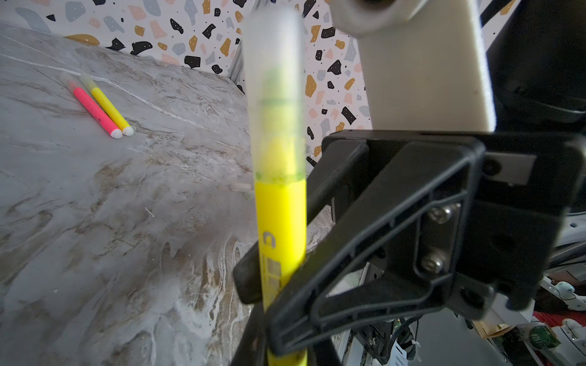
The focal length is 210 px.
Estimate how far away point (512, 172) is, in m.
0.071
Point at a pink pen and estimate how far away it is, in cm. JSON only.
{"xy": [74, 87], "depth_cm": 33.3}
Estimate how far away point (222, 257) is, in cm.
29.3
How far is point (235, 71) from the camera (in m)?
0.774
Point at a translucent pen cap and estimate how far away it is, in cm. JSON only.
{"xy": [271, 28], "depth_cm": 4.4}
